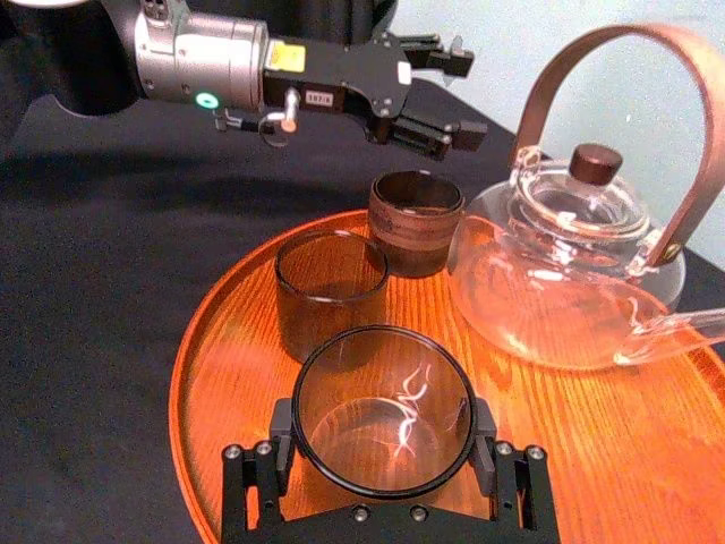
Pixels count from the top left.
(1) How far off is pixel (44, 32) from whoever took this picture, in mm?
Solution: 266 mm.
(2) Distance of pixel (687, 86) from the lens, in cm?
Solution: 40.1 cm.
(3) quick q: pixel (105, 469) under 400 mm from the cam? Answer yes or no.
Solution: Yes.
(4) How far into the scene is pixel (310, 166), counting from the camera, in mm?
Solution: 494 mm.
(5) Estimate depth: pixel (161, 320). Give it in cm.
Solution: 30.1 cm.
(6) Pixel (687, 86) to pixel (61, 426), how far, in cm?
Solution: 54.6 cm.
